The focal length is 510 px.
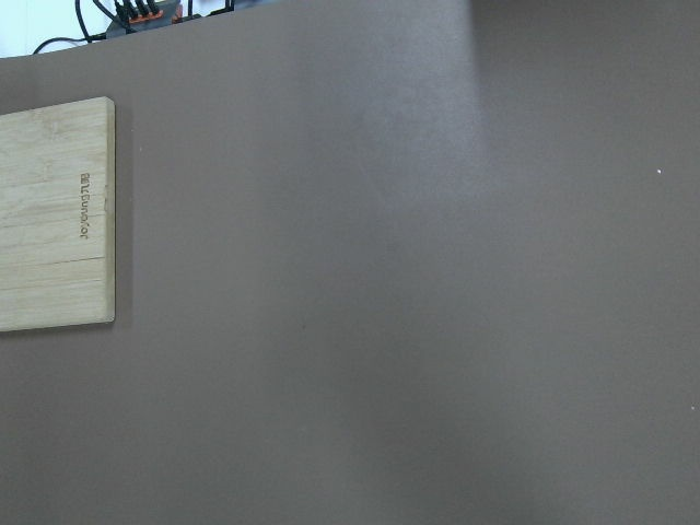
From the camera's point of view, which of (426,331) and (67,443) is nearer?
(426,331)

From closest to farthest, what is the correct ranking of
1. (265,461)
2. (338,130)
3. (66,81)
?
(265,461)
(338,130)
(66,81)

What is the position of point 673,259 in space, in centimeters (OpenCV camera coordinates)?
(27.3, -0.1, 42.8)

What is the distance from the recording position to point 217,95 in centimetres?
53.5

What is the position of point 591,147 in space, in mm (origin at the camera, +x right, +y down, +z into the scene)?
(216, -103, 455)

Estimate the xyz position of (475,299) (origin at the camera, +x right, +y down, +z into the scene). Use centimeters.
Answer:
(11.1, 3.4, 45.4)

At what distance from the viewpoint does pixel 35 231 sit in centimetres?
53.1

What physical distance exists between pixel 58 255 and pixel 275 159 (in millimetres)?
245

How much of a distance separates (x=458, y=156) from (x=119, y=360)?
0.390 m

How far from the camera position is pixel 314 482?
456mm

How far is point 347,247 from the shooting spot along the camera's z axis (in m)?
0.483

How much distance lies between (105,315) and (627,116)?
0.528 m

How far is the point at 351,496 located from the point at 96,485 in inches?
10.00

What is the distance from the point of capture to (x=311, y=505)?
1.487 feet

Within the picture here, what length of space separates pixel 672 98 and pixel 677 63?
0.034 m

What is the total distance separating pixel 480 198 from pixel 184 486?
38.8 cm

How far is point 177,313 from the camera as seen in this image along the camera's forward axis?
1.659ft

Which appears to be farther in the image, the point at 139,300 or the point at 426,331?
the point at 139,300

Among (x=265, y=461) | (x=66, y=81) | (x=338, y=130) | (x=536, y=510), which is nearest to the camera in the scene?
(x=536, y=510)

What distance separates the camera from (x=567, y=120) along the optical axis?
0.463m

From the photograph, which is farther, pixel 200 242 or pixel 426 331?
pixel 200 242

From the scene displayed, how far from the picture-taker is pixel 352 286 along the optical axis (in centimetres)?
47.7

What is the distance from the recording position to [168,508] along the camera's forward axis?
47.7 cm
